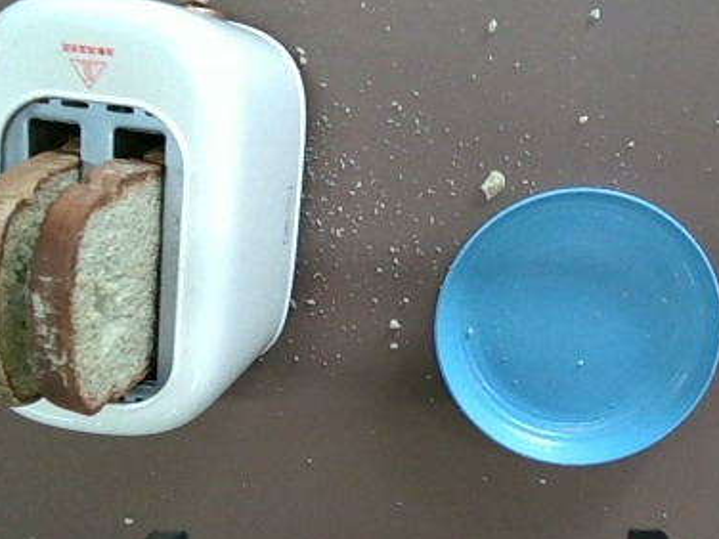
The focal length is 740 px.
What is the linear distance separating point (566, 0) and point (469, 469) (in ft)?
1.113

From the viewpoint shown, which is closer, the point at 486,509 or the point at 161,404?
the point at 161,404

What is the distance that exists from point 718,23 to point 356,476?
16.12 inches

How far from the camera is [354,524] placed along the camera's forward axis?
1.873ft

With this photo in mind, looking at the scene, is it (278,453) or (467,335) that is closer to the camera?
(467,335)

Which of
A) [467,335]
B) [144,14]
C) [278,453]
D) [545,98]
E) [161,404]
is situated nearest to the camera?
[144,14]

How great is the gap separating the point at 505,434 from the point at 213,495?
0.230 m

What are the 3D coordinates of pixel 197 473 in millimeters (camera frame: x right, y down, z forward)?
(-120, 154, 580)

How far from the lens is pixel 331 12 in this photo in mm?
496

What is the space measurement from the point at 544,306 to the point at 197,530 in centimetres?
31.7

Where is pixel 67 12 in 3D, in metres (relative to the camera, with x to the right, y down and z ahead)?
(-0.132, -0.118, 0.359)

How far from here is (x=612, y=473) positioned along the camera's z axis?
1.749 ft

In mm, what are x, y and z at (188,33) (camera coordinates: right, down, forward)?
(-79, -110, 358)

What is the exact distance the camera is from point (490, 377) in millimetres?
526

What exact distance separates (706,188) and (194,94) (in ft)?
1.108

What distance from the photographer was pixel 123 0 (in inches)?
14.20

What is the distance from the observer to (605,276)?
0.498 m

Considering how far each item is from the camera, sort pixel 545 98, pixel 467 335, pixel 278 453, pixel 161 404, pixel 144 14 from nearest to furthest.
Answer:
1. pixel 144 14
2. pixel 161 404
3. pixel 545 98
4. pixel 467 335
5. pixel 278 453

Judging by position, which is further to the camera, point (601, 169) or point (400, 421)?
point (400, 421)

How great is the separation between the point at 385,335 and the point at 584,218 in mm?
163

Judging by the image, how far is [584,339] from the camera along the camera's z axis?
1.674 ft

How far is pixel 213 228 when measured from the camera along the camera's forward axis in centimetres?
37.3

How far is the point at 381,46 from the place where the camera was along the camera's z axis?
49.5cm
